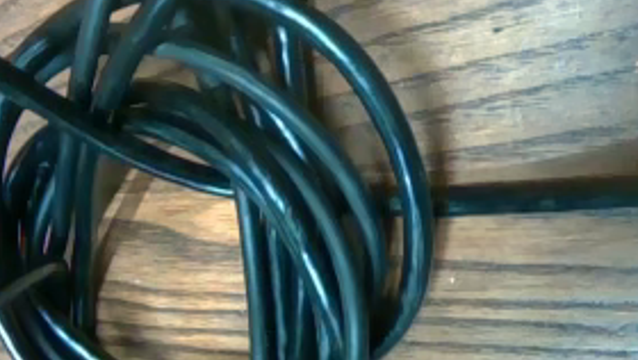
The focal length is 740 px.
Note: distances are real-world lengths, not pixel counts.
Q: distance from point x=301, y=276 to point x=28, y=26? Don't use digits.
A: ten centimetres
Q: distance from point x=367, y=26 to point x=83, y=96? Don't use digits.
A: five centimetres
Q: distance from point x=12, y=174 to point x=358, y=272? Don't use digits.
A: eight centimetres
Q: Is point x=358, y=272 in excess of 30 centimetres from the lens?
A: nope
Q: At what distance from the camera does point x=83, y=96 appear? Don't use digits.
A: thirteen centimetres
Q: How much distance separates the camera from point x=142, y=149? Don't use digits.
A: thirteen centimetres
